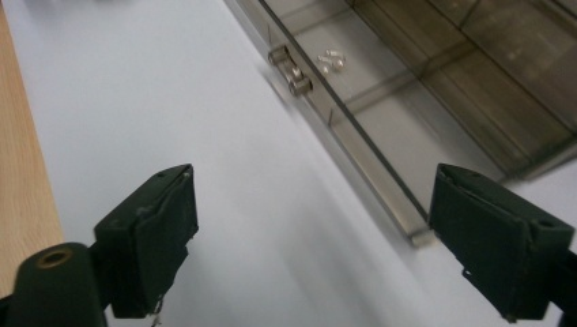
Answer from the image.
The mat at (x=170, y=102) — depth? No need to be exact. That's 179 millimetres.
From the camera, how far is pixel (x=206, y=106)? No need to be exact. It's about 178 millimetres away.
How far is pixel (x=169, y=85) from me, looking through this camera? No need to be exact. Approximately 184 millimetres.
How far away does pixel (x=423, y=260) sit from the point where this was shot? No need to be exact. About 143 millimetres from the camera.
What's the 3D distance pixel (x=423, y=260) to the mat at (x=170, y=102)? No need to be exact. About 165 millimetres, straight-line.
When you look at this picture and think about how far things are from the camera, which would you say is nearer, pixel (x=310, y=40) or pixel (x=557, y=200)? Pixel (x=557, y=200).
